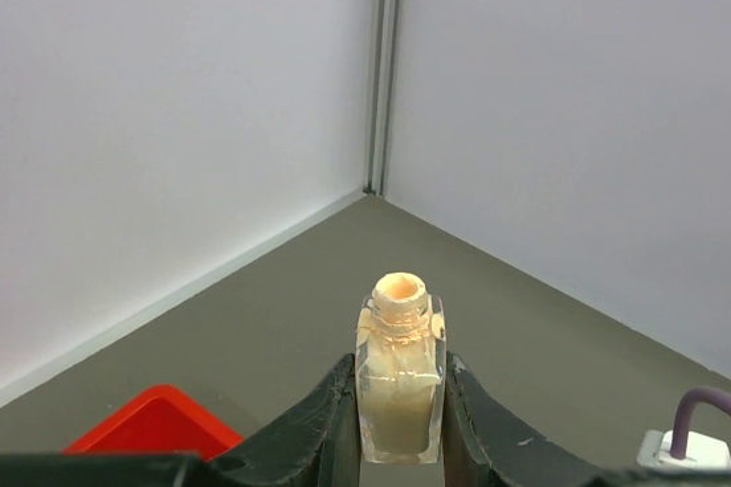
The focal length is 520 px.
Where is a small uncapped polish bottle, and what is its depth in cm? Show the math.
Location: (399, 365)
Endpoints: (355, 368), (445, 368)
Span in pixels = 445 - 355 = 90 px
Physical span ≈ 2.0 cm
Depth = focal length · physical span / span in pixels = 520 · 2.0 / 90 = 11.6 cm
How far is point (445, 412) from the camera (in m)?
0.115
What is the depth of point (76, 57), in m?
0.428
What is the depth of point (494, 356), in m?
0.595
